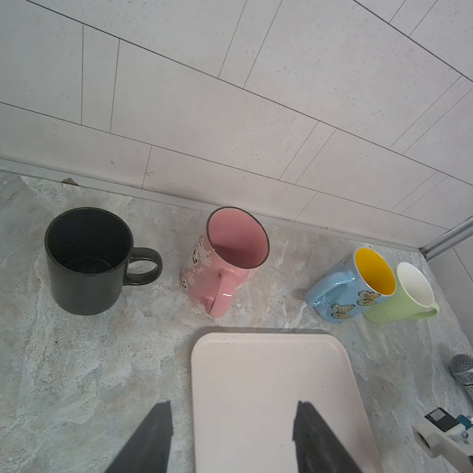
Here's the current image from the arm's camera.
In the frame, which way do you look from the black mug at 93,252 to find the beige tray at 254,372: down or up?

Down.

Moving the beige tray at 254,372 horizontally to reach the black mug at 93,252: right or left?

Left.

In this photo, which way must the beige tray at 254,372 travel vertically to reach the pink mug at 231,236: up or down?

Up.

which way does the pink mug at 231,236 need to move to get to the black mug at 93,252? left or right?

Left.

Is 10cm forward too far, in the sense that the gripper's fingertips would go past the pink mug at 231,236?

Nope.

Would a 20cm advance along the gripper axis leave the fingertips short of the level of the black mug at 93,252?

Yep.

